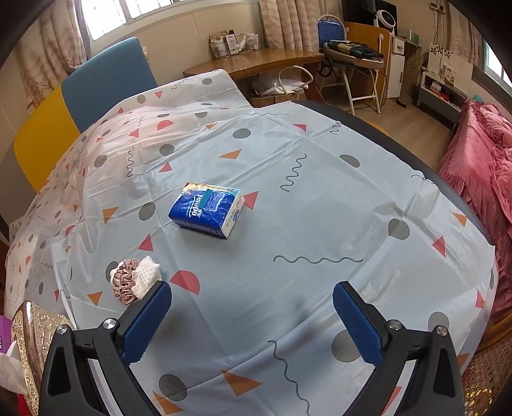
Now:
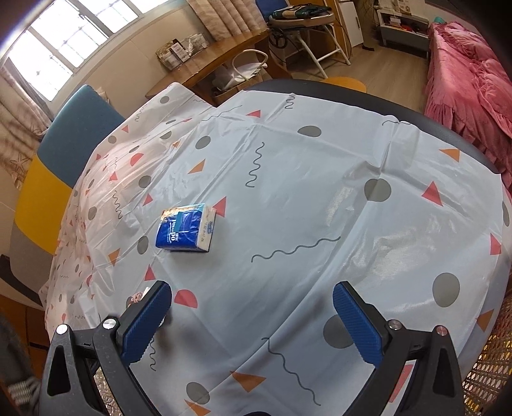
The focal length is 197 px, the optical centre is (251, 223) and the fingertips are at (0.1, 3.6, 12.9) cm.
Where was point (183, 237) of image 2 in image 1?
[207, 215]
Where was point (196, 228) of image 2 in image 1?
[224, 211]
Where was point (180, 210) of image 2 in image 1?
[209, 188]
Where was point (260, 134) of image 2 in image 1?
[304, 147]
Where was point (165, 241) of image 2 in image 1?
[183, 213]
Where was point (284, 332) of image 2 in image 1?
[293, 339]
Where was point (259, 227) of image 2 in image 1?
[288, 230]
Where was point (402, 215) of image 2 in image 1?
[414, 256]
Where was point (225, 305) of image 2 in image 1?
[234, 298]
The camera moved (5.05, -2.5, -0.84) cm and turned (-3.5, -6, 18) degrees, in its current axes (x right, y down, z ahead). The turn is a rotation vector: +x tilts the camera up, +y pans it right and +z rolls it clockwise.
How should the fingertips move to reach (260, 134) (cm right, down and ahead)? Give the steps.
Same point in image 1: (304, 147)
Lens distortion: small
Corrected for the turn = (304, 147) rotated by (3.5, 6, -18) degrees = (298, 114)
Disparity in x = 298 - 260 = 38 px
Pixels from centre = 298 - 251 = 47 px
Depth = (focal length · move right - pixels from centre · move ahead) / disparity = (197 · 5.05 - 47 · (-0.84)) / 38 = (994.85 - (-39.48)) / 38 = 1034.33 / 38 = 27.2 cm
Right of the camera ≈ 1.4 cm
Down from the camera ≈ -13.1 cm
From the fingertips = (right, down, depth) - fingertips = (1.4, -13.1, 27.2) - (0.1, 3.6, 12.9) = (1.3, -16.7, 14.3) cm
Between the fingers? no
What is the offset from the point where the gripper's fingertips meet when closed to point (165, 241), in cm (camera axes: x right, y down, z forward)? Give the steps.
Same point in image 1: (183, 213)
Lens distortion: too large to triangulate
Depth by eye ≈ 22.7 cm
Right of the camera ≈ -10.7 cm
Down from the camera ≈ 2.2 cm
From the fingertips = (right, down, depth) - fingertips = (-10.7, 2.2, 22.7) - (0.1, 3.6, 12.9) = (-10.8, -1.4, 9.8) cm
Between the fingers? no
